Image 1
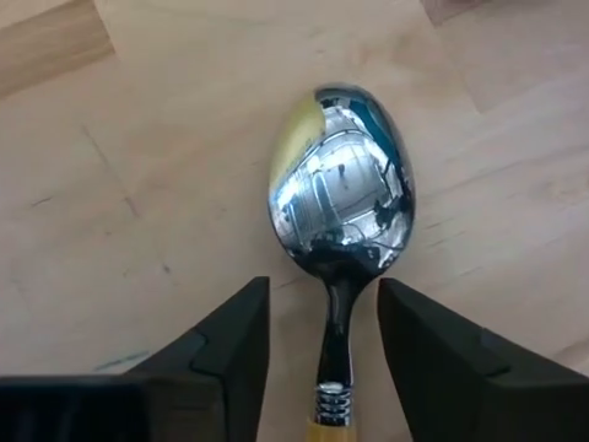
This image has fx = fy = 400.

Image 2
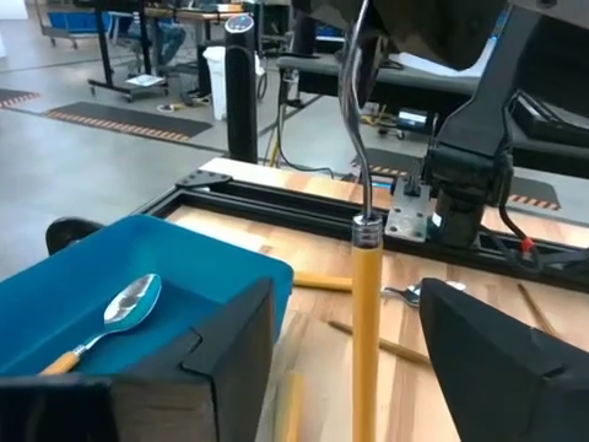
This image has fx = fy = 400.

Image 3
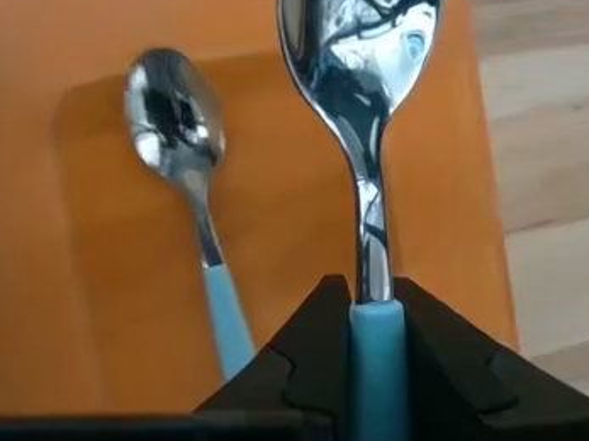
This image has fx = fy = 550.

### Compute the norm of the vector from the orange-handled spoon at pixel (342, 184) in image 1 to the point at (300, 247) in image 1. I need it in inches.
0.8 inches.

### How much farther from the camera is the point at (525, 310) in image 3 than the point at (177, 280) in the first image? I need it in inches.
3.1 inches.

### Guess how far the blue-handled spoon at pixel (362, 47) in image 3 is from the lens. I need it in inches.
3.3 inches.

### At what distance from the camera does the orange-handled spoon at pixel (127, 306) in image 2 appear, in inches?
13.9 inches.

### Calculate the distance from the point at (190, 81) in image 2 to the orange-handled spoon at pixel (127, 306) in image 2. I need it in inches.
177.3 inches.

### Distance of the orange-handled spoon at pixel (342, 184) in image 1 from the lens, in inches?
4.1 inches.

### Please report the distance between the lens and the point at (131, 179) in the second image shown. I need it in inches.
102.7 inches.

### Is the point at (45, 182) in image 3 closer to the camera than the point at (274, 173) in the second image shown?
Yes.

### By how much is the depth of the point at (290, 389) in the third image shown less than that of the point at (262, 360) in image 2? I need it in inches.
0.9 inches.

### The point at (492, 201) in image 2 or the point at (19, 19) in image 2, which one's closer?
The point at (492, 201) in image 2.

